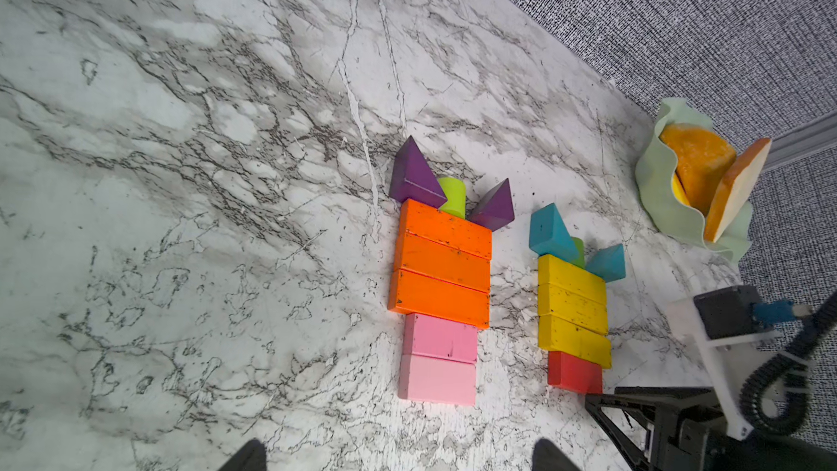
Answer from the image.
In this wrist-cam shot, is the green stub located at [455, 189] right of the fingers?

yes

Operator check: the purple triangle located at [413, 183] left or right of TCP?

right

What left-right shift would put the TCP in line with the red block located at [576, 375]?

right: 17.2 cm

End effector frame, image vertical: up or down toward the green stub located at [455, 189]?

up

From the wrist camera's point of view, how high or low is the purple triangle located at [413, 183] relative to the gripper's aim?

up: 3.2 cm

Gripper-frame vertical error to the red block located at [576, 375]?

down: 12.9 cm

